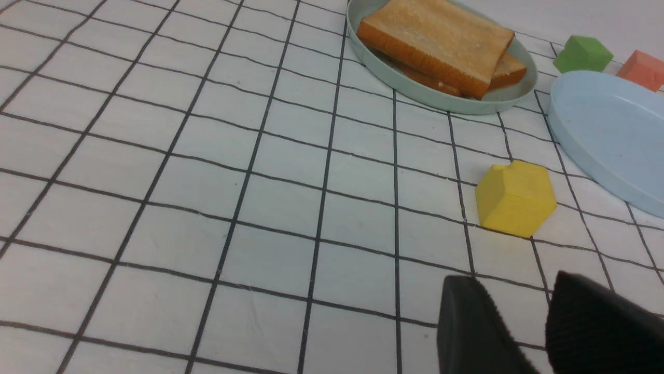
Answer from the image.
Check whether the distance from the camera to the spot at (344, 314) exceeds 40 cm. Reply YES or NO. NO
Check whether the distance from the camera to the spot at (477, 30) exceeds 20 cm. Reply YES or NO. YES
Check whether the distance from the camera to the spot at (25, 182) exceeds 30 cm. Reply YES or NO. NO
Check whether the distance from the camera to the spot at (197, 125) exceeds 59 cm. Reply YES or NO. NO
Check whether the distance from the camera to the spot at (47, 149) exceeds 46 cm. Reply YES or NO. NO
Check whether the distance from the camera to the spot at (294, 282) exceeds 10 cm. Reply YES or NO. YES
